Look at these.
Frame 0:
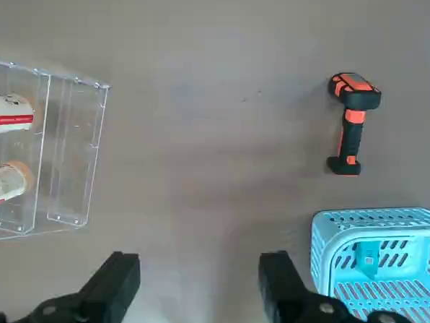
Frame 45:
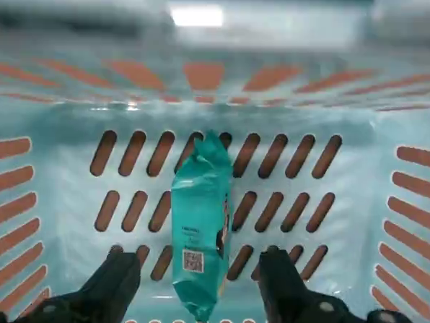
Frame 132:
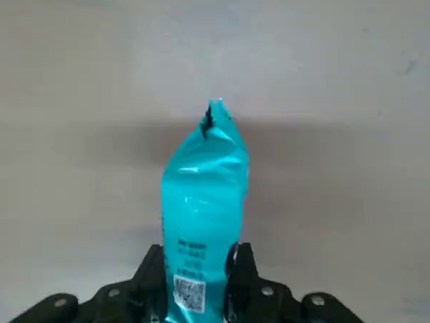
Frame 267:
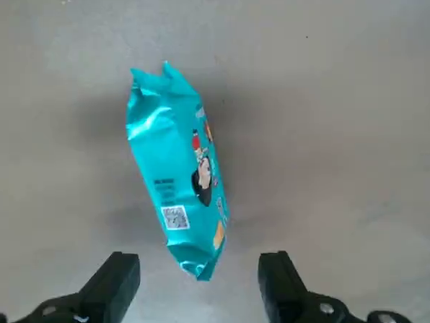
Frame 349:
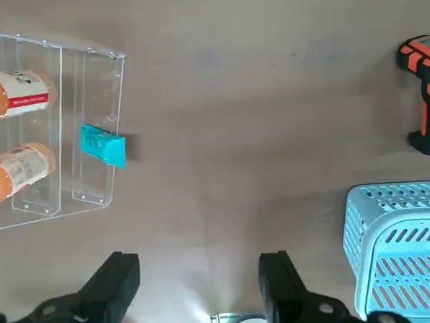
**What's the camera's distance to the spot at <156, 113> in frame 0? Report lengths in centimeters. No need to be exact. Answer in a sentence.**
The camera's distance to the spot at <156, 113> in frame 0 comes out to 58 cm.

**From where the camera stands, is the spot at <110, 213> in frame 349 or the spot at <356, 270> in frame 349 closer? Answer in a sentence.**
Measured from the camera, the closer of the spot at <110, 213> in frame 349 and the spot at <356, 270> in frame 349 is the spot at <356, 270> in frame 349.

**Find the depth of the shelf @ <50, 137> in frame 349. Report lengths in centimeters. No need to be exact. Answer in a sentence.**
The shelf @ <50, 137> in frame 349 appears at a camera distance of 58 cm.

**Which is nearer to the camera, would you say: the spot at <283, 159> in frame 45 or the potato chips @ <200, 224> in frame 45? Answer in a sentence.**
Looking at the spot at <283, 159> in frame 45 and the potato chips @ <200, 224> in frame 45, the camera sits closer to the potato chips @ <200, 224> in frame 45.

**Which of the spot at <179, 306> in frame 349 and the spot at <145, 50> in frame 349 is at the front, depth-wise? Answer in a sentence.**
Of the spot at <179, 306> in frame 349 and the spot at <145, 50> in frame 349, the shallower in depth is the spot at <145, 50> in frame 349.

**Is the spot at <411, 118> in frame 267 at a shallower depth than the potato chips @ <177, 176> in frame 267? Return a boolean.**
False

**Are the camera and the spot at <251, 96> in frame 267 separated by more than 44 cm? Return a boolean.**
False

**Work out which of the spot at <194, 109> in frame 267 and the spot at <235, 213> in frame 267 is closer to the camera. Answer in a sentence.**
Between the spot at <194, 109> in frame 267 and the spot at <235, 213> in frame 267, the one more in the foreground is the spot at <194, 109> in frame 267.

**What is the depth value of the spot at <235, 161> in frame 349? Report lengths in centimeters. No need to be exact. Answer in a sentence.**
The camera is separated from the spot at <235, 161> in frame 349 by 57 cm.

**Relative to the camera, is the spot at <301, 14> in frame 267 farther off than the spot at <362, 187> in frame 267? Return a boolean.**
False

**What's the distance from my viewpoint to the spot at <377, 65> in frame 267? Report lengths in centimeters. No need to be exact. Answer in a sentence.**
The image puts the spot at <377, 65> in frame 267 at a depth of 20 cm.

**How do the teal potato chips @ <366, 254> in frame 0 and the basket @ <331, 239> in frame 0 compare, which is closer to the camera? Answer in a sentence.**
Of the teal potato chips @ <366, 254> in frame 0 and the basket @ <331, 239> in frame 0, the one in front from the camera's view is the basket.

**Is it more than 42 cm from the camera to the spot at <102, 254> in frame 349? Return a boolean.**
True

